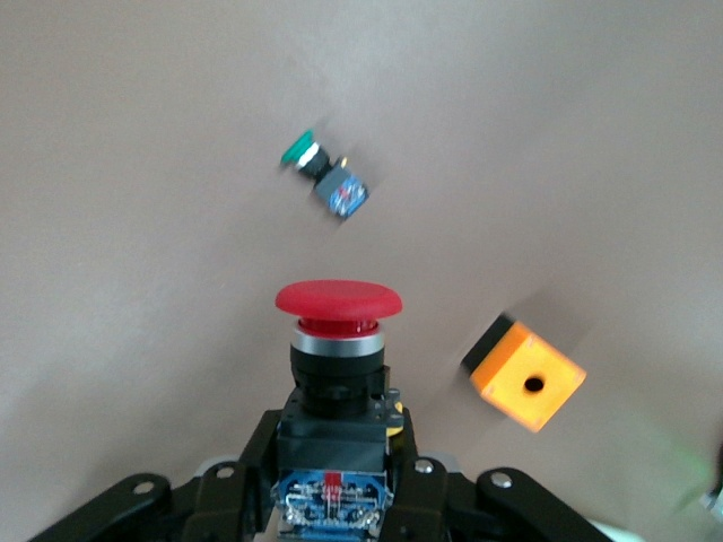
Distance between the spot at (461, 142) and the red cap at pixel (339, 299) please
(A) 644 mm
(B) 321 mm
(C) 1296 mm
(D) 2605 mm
(B)

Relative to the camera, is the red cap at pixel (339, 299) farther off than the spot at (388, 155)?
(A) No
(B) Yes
(A)

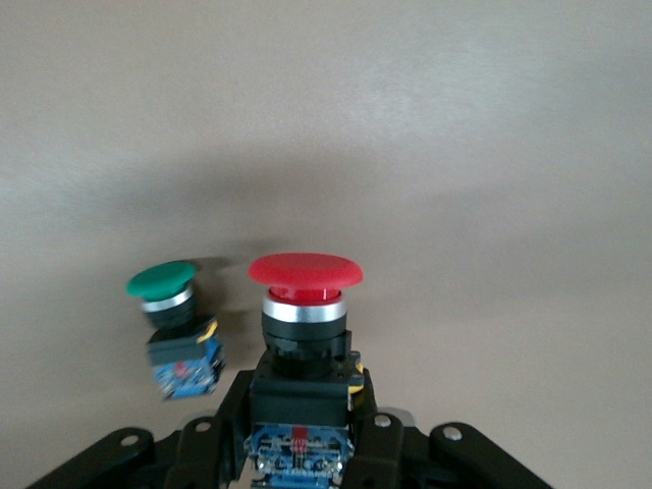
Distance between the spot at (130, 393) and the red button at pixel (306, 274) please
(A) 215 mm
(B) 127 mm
(A)

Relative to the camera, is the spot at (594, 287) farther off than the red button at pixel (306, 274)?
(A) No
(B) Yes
(B)

